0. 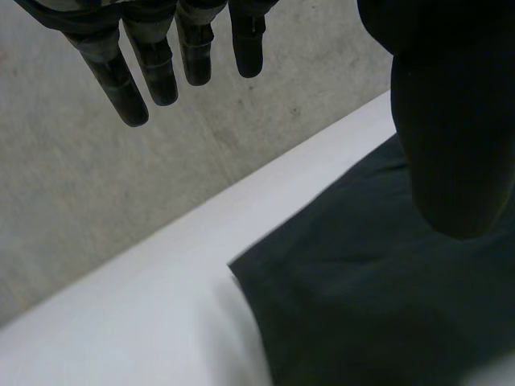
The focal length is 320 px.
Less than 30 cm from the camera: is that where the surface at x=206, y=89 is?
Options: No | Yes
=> No
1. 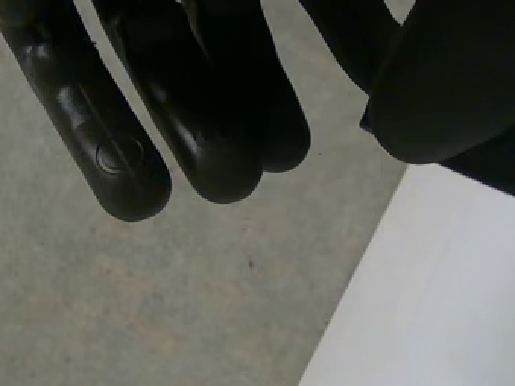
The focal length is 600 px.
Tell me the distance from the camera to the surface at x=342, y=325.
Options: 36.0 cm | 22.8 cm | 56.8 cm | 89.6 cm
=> 56.8 cm
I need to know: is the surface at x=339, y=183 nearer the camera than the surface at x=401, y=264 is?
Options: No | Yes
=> No
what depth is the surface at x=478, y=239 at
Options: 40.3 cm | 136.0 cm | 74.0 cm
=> 40.3 cm
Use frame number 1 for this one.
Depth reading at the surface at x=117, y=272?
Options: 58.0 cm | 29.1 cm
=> 58.0 cm
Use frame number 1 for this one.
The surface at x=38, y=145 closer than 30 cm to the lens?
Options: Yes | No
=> No
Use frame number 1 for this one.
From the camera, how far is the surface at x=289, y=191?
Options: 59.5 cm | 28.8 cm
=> 59.5 cm
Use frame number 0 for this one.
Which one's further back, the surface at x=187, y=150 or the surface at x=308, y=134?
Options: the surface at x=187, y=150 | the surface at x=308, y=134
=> the surface at x=308, y=134
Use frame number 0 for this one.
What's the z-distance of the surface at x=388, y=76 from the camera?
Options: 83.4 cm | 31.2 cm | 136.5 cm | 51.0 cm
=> 83.4 cm
